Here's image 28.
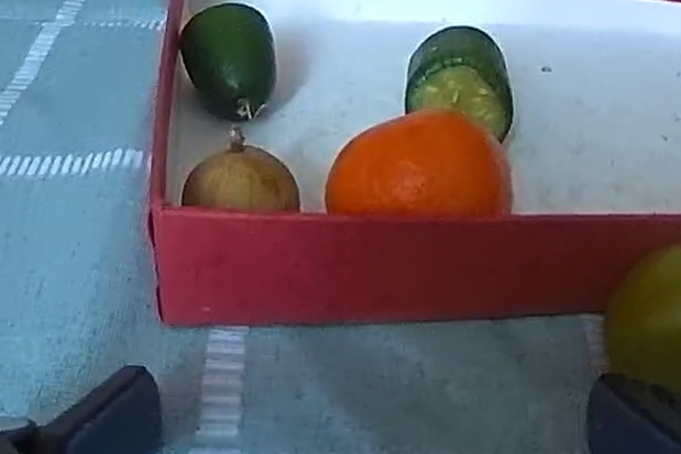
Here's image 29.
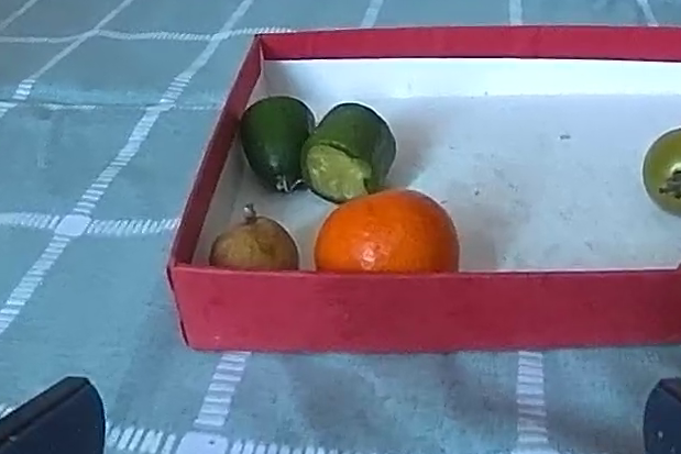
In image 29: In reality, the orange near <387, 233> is 2.6 cm wide.
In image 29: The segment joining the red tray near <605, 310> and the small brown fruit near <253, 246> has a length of 10.9 cm.
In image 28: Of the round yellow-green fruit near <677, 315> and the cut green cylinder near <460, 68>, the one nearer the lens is the round yellow-green fruit.
